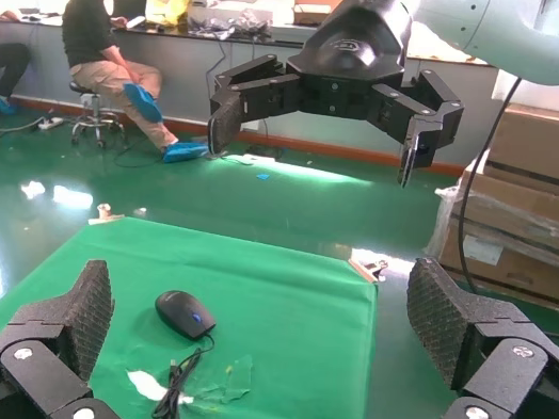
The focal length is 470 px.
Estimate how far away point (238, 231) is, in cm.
241.6
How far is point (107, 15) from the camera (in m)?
2.715
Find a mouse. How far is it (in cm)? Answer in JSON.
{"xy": [186, 312], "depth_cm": 74.1}
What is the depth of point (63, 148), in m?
3.175
